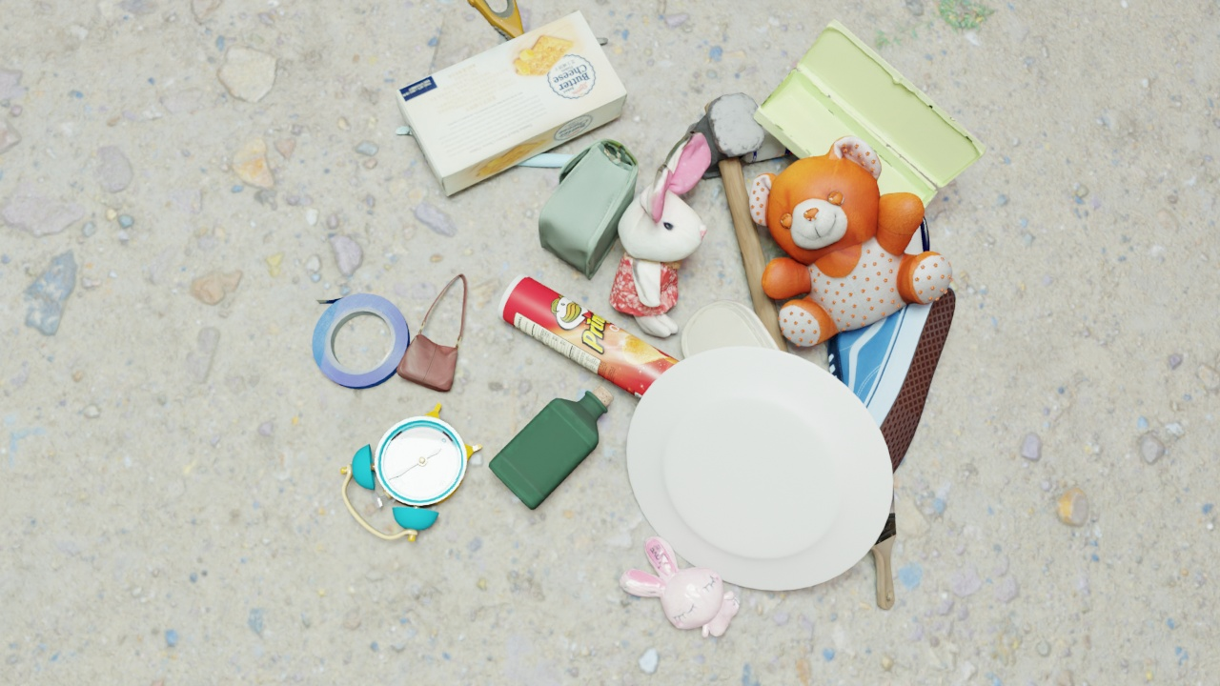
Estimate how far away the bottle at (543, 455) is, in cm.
83.2
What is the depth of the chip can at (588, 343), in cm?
84.1
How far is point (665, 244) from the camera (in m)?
0.789
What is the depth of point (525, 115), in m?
0.854
